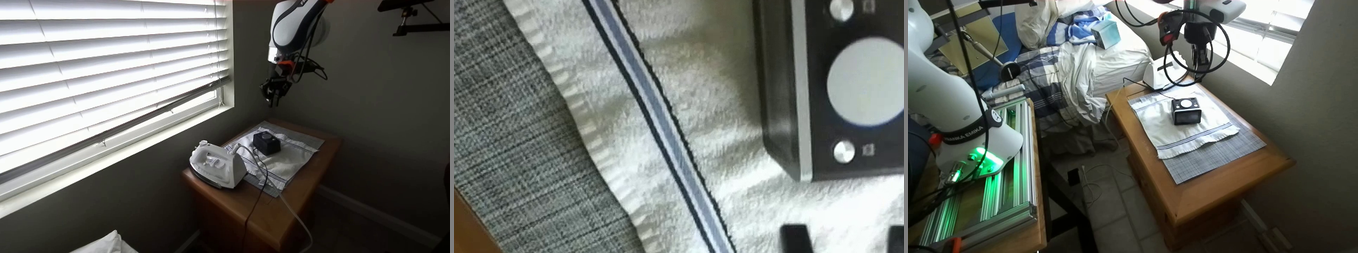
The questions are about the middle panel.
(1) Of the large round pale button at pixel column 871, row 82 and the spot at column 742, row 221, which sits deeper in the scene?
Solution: the spot at column 742, row 221
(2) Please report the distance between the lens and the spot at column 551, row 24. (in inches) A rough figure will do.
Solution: 14 in
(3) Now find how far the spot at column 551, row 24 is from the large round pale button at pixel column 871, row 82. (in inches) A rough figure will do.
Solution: 7 in
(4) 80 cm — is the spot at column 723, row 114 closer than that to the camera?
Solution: yes
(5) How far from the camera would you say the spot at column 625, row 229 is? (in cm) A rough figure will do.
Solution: 39 cm
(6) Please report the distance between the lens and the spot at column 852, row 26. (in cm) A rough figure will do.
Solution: 27 cm
